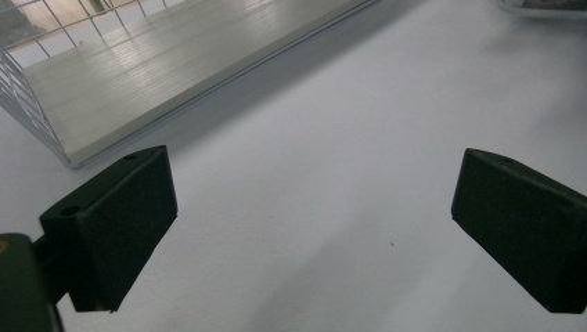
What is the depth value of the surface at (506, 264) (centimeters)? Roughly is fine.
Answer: The camera is separated from the surface at (506, 264) by 8 cm.
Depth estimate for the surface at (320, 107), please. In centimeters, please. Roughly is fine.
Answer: From where the picture was taken, the surface at (320, 107) is about 23 cm away.
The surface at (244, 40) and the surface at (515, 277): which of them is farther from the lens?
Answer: Between the surface at (244, 40) and the surface at (515, 277), the greater distance from the camera belongs to the surface at (244, 40).
